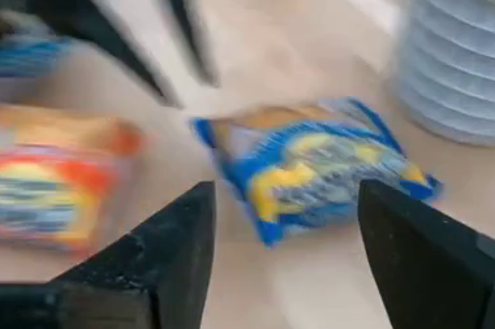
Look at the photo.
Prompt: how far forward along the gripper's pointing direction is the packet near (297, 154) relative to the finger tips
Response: 14.2 centimetres

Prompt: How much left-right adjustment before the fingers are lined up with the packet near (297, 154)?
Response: right 2.1 centimetres

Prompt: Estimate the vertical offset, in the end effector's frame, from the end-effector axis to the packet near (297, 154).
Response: down 5.2 centimetres

